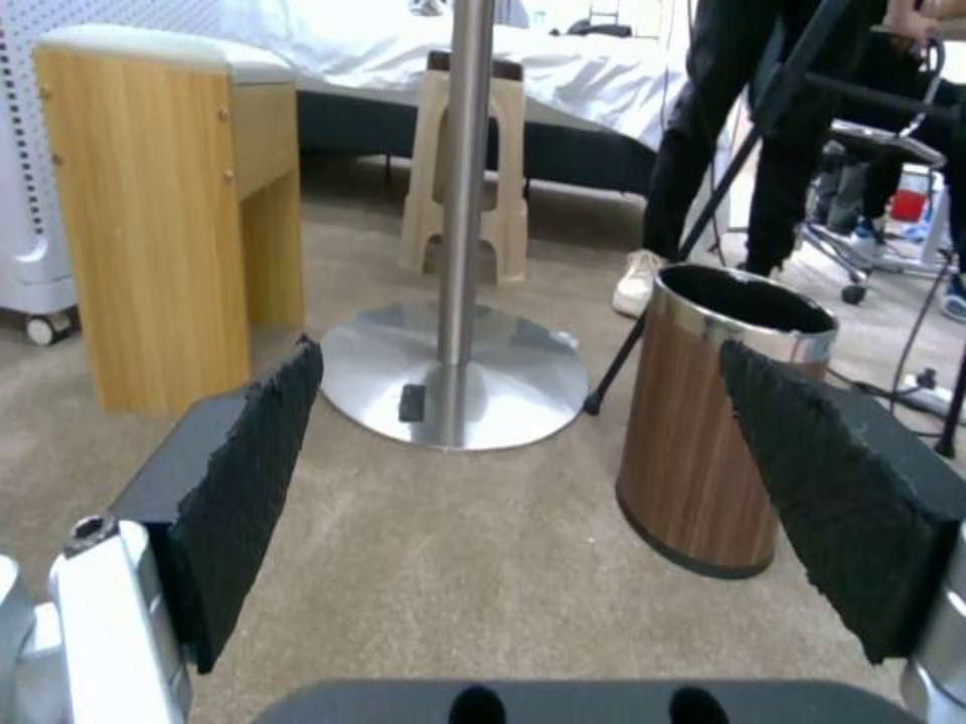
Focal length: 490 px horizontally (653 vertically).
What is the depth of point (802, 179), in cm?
120.1
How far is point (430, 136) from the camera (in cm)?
136.5
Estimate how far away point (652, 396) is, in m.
0.614
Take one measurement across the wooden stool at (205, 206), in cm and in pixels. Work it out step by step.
True size: about 38.6 cm
Edge pixels: (65, 228), (298, 193)
Size in pixels = sqrt((298 - 65)^2 + (228 - 193)^2) = 236 px
